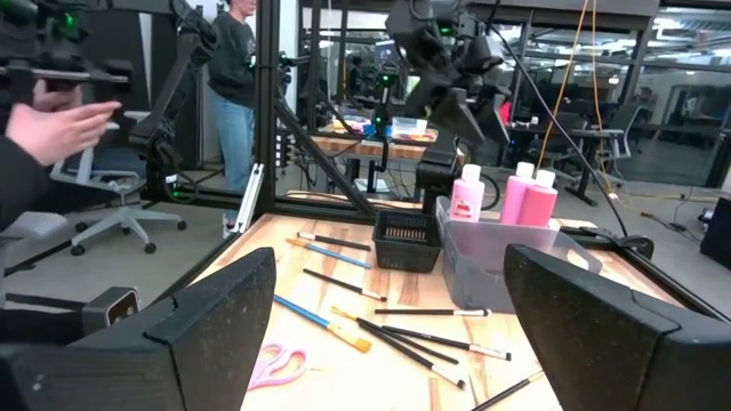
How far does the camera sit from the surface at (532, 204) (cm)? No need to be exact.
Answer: 62 cm
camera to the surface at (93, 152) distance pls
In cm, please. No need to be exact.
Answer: 203 cm
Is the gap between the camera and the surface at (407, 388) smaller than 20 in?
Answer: Yes
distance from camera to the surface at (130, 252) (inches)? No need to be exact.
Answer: 91 in
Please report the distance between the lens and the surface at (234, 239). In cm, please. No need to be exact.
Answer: 66 cm
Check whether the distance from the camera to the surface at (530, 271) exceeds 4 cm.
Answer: Yes
